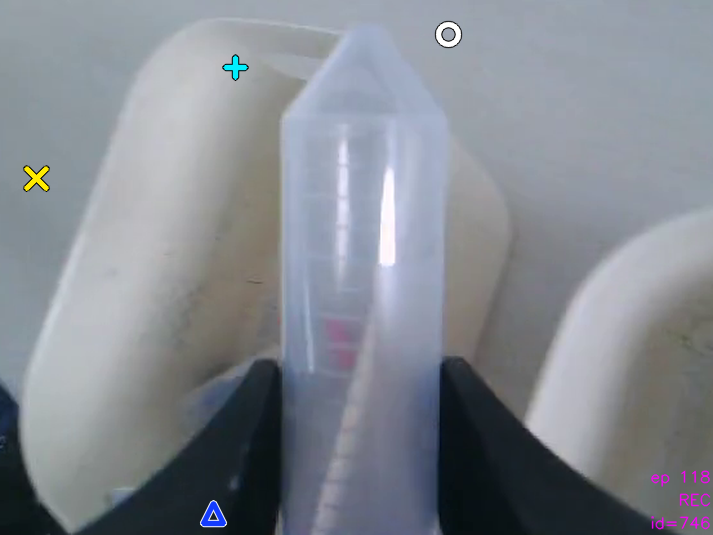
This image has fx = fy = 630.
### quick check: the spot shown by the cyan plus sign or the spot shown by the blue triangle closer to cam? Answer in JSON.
{"estimate": "spot shown by the blue triangle"}

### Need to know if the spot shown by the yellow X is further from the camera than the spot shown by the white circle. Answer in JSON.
{"estimate": true}

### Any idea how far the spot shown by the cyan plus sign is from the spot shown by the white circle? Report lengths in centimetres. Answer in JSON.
{"estimate_cm": 13.2}

